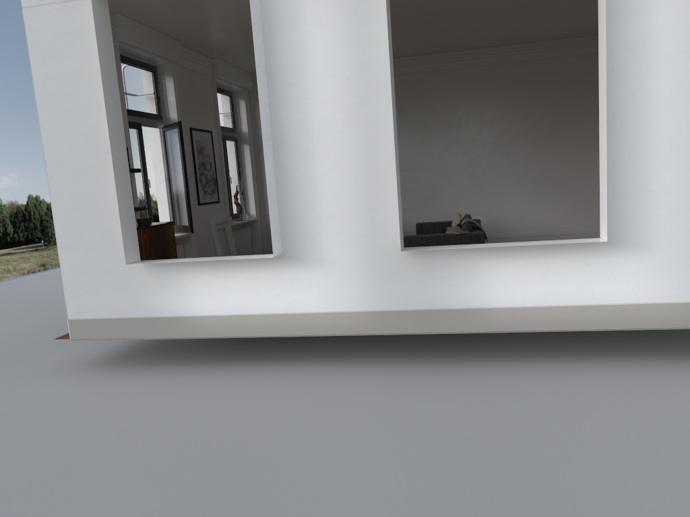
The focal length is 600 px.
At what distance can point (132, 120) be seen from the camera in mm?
8906

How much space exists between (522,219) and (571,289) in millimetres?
6887

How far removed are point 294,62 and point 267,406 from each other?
11.0ft

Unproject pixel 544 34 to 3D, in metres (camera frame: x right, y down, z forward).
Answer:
(3.72, -4.43, 11.16)

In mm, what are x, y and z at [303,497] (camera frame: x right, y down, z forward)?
(-266, 1455, 3838)

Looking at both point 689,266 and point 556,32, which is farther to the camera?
point 556,32

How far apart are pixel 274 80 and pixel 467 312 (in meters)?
3.01

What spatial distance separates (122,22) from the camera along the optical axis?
26.2 feet

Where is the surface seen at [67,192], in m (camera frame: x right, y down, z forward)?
(-3.09, -0.88, 6.63)

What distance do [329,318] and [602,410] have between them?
2744 millimetres

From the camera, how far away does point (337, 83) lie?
19.2 feet

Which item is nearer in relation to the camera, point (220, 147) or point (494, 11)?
point (494, 11)

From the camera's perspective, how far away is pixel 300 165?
6.06m

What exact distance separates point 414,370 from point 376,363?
1.62ft

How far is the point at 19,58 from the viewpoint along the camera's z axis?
35.9ft

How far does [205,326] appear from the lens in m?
6.57

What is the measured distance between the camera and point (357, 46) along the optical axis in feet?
18.9

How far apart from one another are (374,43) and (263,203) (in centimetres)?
797

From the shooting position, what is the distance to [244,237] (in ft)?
42.0

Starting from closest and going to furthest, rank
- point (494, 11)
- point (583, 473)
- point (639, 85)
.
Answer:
point (583, 473) < point (639, 85) < point (494, 11)

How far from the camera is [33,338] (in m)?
8.87

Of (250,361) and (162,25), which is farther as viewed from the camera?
(162,25)

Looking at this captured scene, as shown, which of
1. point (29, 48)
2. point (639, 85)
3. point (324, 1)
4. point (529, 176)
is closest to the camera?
point (639, 85)
